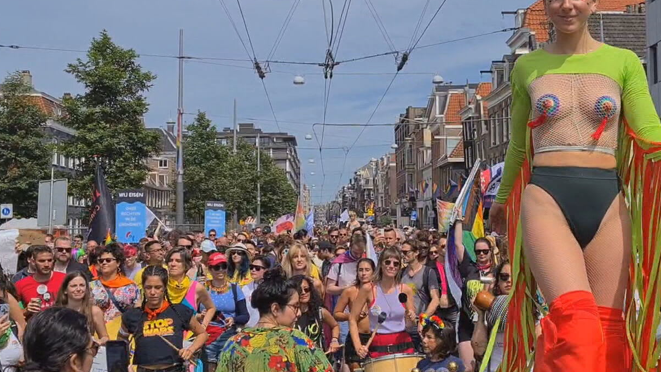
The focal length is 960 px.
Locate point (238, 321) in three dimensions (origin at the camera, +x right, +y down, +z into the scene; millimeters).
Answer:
(-820, 1220, 8705)

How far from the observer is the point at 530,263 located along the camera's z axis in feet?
12.6

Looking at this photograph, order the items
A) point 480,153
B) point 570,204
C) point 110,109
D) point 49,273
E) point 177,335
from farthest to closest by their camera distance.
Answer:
point 480,153
point 110,109
point 49,273
point 177,335
point 570,204

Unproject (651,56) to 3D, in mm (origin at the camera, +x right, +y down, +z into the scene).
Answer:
(12213, -4937, 36105)

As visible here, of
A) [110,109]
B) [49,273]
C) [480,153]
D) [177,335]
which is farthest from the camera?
[480,153]

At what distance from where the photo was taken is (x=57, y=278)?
8.81m

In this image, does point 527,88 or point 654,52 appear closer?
point 527,88

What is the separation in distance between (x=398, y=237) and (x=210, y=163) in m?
38.5

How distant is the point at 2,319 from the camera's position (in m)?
5.95

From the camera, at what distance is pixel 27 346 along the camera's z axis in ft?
11.9

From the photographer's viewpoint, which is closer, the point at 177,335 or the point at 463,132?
the point at 177,335

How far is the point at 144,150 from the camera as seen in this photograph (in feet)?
112

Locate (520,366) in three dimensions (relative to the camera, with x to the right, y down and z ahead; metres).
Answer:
(0.82, 0.78, 4.14)

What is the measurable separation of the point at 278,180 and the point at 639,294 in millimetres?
64260

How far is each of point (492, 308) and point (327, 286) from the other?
5367 mm

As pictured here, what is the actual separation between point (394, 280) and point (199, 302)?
1915mm

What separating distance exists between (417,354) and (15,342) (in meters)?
3.02

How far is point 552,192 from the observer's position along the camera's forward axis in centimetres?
382

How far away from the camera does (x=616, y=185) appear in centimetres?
391

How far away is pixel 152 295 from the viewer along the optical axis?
7423 mm

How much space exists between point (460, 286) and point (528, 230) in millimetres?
5939

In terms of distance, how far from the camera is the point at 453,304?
10.3m

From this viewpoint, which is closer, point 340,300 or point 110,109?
point 340,300
